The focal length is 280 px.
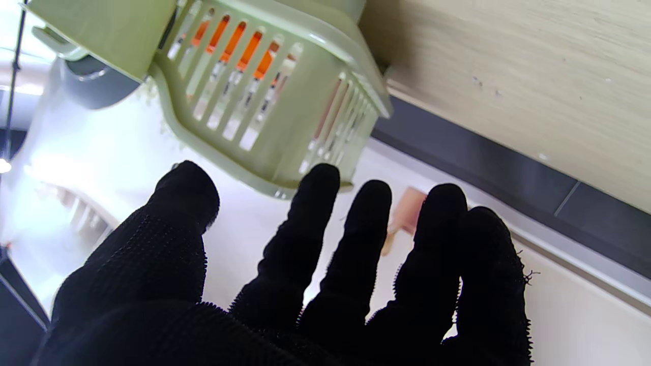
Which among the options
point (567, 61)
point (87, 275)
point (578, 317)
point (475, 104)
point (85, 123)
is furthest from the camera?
point (85, 123)

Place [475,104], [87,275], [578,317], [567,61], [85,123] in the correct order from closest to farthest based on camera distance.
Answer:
[87,275] < [567,61] < [475,104] < [578,317] < [85,123]

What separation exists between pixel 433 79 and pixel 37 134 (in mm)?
1323

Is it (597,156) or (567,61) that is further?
(597,156)

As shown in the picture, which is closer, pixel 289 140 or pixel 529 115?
pixel 289 140

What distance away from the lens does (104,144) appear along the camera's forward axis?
928mm

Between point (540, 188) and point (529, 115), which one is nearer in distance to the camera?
point (529, 115)

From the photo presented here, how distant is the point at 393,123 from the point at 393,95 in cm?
5.7

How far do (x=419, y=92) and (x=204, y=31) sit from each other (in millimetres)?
327

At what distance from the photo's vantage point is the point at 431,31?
0.825ft

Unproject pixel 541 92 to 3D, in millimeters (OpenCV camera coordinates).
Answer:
(206, -88, 251)

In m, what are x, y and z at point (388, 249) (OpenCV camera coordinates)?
(0.158, 0.133, 0.614)

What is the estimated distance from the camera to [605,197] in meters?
0.440

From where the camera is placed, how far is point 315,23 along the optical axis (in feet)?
0.691

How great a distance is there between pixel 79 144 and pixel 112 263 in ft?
3.880

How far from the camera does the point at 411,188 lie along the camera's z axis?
591 mm

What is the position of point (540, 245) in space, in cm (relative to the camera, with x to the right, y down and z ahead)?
(39.5, 9.9, 48.6)

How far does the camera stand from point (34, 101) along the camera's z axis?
146.7cm

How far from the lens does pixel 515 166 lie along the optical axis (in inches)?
19.49

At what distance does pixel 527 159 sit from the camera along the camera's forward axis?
48.5 centimetres

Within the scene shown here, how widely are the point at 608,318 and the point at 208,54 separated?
0.689 meters

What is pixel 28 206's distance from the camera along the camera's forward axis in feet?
3.369

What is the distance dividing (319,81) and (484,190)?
43.7 centimetres
